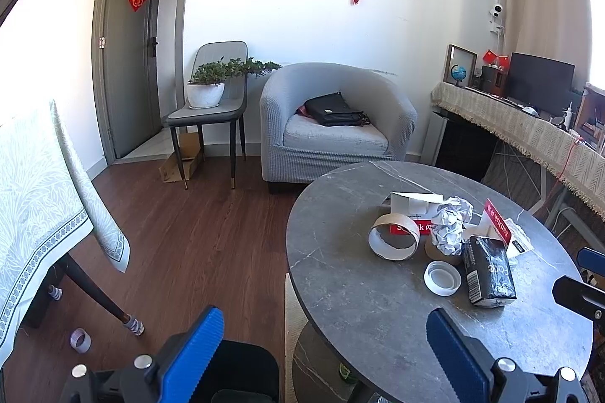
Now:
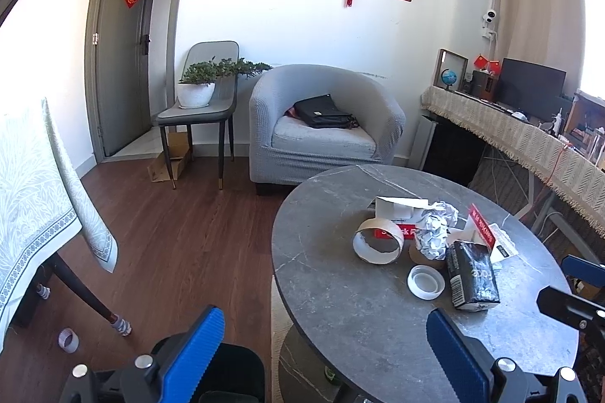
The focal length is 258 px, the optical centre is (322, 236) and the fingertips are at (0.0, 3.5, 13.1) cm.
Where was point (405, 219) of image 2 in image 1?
[421, 215]
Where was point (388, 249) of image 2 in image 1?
[404, 245]
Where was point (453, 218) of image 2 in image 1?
[468, 214]
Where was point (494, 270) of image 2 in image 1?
[510, 265]
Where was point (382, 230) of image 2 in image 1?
[398, 226]
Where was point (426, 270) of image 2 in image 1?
[442, 266]
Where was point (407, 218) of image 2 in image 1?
[422, 214]
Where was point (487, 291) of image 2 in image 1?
[504, 287]
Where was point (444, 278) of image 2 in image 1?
[461, 274]
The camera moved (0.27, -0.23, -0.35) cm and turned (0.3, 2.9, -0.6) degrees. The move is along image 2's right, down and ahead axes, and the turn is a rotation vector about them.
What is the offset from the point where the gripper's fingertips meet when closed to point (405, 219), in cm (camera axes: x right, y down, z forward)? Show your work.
Same point in image 1: (421, 215)
Lens distortion: small
Corrected for the turn = (421, 215) rotated by (-0.3, -2.9, 0.6) degrees = (406, 218)
Shift in x = 406 − 405 = 1 px, too small to triangulate
Estimated depth ≈ 31.1 cm
Right of the camera ≈ 10.4 cm
Down from the camera ≈ -2.1 cm
From the fingertips = (right, down, depth) − fingertips = (10.4, -2.1, 31.1) − (0.0, 3.5, 13.1) = (10.4, -5.6, 18.0) cm
Between the fingers? no
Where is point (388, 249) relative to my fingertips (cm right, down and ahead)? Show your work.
Same point in image 1: (404, 245)
Lens distortion: small
Corrected for the turn = (404, 245) rotated by (-0.3, -2.9, 0.6) degrees = (390, 247)
Shift in x = 390 − 388 = 2 px, too small to triangulate
Estimated depth ≈ 29.4 cm
Right of the camera ≈ 7.7 cm
Down from the camera ≈ 1.6 cm
From the fingertips = (right, down, depth) − fingertips = (7.7, 1.6, 29.4) − (0.0, 3.5, 13.1) = (7.7, -1.9, 16.3) cm
Between the fingers? no
